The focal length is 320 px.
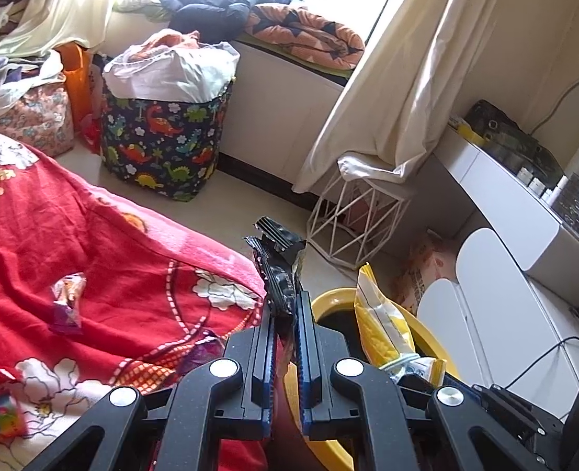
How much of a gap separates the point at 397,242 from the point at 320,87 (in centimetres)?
84.3

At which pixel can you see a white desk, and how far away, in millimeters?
[518, 211], 657 millimeters

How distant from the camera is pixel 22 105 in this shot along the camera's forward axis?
0.84 meters

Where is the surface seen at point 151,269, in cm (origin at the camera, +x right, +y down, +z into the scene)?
(-14.8, 3.7, 32.5)

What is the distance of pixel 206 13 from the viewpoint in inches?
45.10

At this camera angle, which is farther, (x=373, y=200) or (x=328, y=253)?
(x=328, y=253)

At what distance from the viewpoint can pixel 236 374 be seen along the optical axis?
0.242 feet

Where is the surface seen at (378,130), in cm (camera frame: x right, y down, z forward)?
(37.9, -44.3, 128.1)

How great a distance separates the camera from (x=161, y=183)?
1.21 meters

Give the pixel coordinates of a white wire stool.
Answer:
(356,222)

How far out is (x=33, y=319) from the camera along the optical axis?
8.29 inches

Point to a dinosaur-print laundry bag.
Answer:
[156,143]

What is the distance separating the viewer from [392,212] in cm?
131.7

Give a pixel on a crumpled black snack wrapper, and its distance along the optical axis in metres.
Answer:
[279, 258], 0.120 metres

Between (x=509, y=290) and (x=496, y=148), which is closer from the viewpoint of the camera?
(x=509, y=290)

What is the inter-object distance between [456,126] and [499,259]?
769 mm

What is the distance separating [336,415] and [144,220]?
0.39 m

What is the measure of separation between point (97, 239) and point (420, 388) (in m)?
0.33

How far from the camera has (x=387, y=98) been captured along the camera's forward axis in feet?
3.91

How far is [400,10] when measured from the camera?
0.96 m

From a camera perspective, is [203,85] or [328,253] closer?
[203,85]
